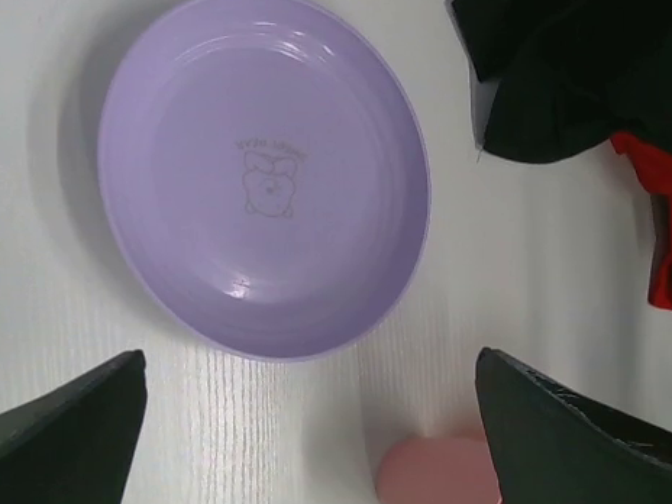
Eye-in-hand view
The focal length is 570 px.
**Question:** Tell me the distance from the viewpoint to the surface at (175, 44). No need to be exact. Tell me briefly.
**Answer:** 28 centimeters or so.

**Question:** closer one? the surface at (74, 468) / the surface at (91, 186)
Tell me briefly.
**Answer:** The surface at (74, 468) is the nearer one.

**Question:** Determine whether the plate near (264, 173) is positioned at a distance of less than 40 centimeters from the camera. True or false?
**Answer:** true

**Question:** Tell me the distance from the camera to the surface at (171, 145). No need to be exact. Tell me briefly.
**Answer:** The camera is 29 centimeters from the surface at (171, 145).

